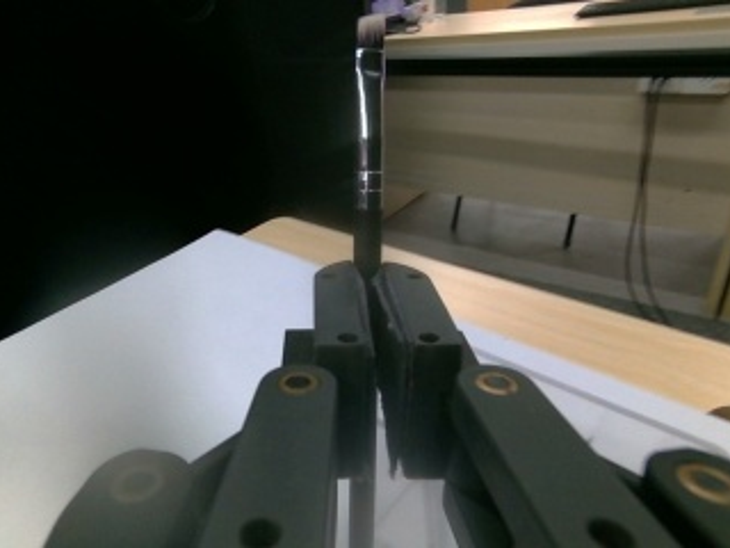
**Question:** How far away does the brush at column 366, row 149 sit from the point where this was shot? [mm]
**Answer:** 97 millimeters from the camera.

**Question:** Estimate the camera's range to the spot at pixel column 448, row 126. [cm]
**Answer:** Roughly 155.7 centimeters.

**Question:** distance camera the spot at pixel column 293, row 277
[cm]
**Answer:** Its depth is about 49.8 centimeters.

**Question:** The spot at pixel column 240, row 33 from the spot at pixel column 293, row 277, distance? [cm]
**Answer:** Straight line: 75.8 centimeters.

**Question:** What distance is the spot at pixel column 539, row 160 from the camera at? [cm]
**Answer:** I'd say 144.6 centimeters.

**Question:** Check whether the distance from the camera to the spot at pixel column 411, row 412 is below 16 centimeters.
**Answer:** Yes.

